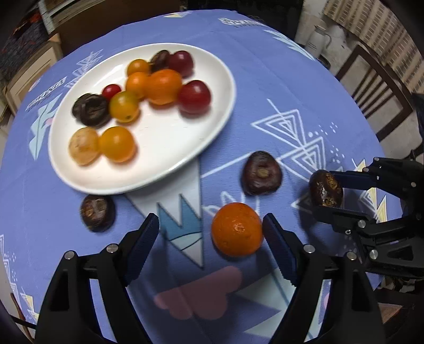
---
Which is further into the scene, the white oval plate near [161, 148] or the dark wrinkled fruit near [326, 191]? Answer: the white oval plate
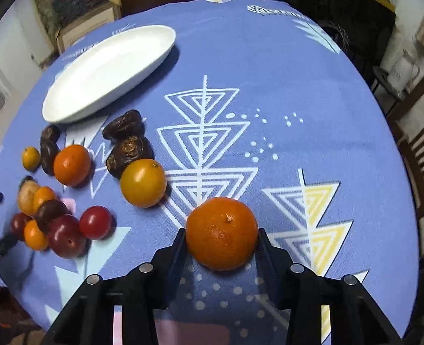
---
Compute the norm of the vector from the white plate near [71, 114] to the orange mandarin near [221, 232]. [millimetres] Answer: 218 millimeters
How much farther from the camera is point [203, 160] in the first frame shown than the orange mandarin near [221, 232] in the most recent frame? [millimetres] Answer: 74 millimeters
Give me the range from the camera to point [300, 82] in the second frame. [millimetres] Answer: 195 millimeters
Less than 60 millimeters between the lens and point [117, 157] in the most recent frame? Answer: no
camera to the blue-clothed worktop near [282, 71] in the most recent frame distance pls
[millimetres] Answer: 206 millimeters
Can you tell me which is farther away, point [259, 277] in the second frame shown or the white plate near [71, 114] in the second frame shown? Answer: the white plate near [71, 114] in the second frame shown
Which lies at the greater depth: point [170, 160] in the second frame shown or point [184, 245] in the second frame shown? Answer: point [170, 160] in the second frame shown
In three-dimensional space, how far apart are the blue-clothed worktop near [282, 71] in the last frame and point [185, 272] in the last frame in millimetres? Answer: 249 millimeters
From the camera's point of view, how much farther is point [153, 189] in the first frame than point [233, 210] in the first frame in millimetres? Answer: 35 millimeters
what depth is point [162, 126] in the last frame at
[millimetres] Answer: 185 millimeters
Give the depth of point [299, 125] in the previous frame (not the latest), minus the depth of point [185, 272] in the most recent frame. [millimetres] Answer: 71 millimeters
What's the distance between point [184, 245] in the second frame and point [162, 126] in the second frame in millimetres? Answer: 128 millimeters
